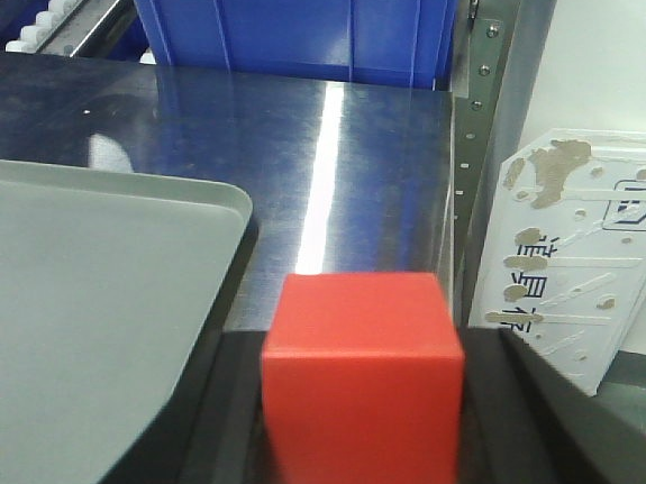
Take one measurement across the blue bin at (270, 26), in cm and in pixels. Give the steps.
Physical span ≈ 31.5 cm
Edges: (145, 26), (451, 26)
Span in the image = 451 - 145 = 306 px
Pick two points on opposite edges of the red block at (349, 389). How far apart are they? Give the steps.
Physical span ≈ 3.1 cm
Edges: (263, 389), (461, 389)
Span in the image = 461 - 263 = 198 px
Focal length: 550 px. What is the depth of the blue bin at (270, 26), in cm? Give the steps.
Distance = focal length · physical span / span in the image = 550 · 31.5 / 306 = 56.6 cm
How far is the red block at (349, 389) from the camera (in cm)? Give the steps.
Distance = focal length · physical span / span in the image = 550 · 3.1 / 198 = 8.6 cm
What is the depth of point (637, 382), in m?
1.154
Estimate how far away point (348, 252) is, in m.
0.389
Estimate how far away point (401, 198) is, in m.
0.436
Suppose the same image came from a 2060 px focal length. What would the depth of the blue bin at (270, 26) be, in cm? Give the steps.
Distance = focal length · physical span / span in the image = 2060 · 31.5 / 306 = 212.1 cm
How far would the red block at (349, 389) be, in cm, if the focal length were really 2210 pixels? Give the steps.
Distance = focal length · physical span / span in the image = 2210 · 3.1 / 198 = 34.6 cm
